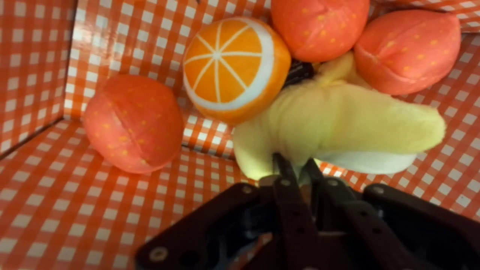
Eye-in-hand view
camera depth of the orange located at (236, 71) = 13 cm.
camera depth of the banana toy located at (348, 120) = 15 cm.
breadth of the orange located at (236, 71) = 6 cm.
